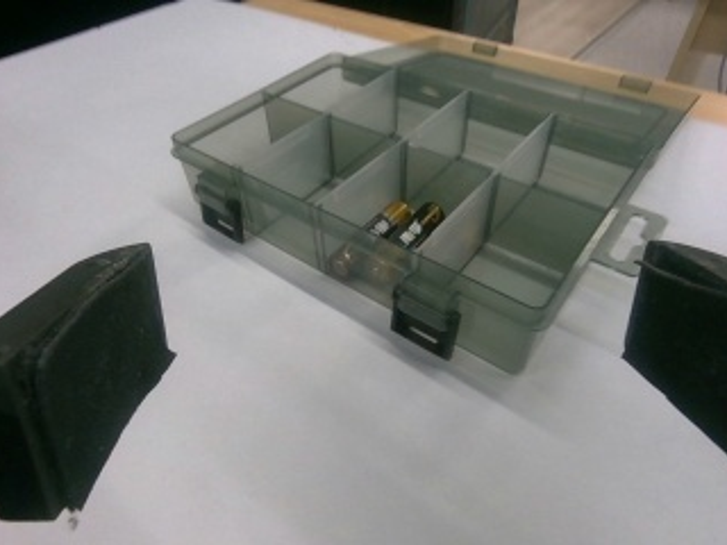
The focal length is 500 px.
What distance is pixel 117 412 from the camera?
0.07 meters

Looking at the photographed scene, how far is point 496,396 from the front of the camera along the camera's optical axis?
18.4 centimetres

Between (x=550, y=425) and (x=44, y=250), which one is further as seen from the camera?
(x=44, y=250)

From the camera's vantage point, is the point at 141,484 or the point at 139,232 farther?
the point at 139,232

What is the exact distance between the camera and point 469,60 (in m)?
0.39

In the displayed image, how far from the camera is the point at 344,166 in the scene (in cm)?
27.6

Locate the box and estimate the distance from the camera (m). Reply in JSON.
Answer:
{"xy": [514, 255], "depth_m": 0.236}

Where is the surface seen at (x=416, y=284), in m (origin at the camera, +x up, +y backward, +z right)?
(-0.005, -0.185, 0.020)

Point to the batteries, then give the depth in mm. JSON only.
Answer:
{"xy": [400, 221], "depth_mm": 240}

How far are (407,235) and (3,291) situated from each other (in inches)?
7.59

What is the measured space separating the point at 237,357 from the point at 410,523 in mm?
92

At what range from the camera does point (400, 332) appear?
199 mm

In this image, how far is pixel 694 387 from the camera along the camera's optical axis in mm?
79

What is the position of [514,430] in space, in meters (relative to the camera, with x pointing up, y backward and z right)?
(-0.056, -0.174, 0.053)

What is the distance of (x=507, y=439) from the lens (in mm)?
172

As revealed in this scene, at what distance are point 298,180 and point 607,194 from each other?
0.540 feet

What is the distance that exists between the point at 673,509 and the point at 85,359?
171mm

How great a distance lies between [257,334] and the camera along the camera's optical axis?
0.21m

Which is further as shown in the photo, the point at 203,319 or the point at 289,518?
the point at 203,319
